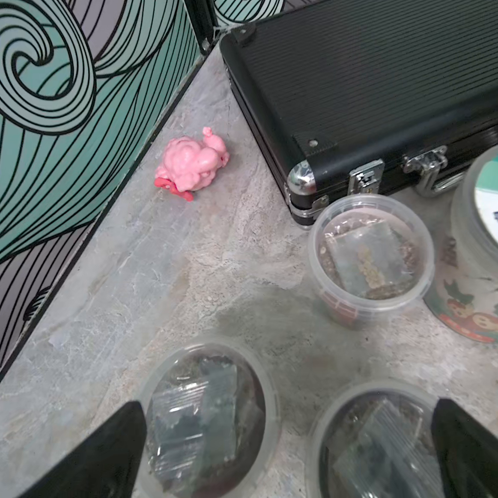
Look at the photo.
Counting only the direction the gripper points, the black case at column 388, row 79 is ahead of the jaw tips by 0.19 m.
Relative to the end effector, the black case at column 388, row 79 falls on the right.
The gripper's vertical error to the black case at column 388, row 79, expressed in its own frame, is 0.10 m up.
